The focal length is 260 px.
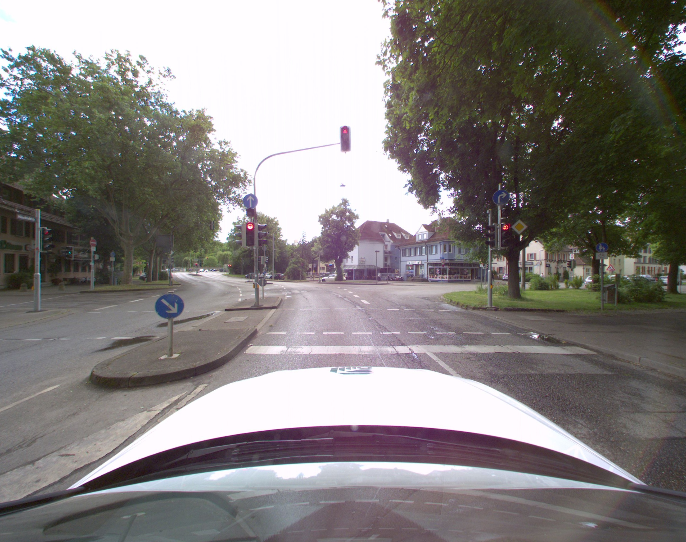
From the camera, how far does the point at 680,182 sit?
27.3 ft

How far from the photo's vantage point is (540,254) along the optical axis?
5034 cm

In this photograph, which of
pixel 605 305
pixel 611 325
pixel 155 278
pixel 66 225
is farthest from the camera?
pixel 155 278

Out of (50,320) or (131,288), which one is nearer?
(50,320)

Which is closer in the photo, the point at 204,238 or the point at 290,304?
the point at 290,304

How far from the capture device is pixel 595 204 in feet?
30.1

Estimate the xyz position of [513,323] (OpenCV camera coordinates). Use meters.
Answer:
(4.98, 1.59, 7.72)

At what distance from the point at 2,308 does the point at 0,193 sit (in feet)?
57.1

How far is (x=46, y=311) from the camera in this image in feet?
33.6

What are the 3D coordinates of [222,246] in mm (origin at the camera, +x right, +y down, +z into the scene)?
(-26161, -4680, 53511)

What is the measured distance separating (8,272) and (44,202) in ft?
31.1

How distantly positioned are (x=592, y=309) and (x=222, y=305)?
16405 millimetres

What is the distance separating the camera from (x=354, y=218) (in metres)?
34.9

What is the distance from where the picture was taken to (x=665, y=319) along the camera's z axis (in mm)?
8889

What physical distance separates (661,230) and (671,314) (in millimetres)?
8711

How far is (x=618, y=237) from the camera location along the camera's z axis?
74.9ft

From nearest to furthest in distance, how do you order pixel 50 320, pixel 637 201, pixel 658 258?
pixel 50 320 < pixel 637 201 < pixel 658 258

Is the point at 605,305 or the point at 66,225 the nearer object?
the point at 605,305

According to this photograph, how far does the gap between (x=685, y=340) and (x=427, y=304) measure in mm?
7502

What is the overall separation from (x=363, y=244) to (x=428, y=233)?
1490cm

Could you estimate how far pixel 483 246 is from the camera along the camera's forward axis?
14086 mm

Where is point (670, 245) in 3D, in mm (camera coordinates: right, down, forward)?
(21896, -1570, 17423)

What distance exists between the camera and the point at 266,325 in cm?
703
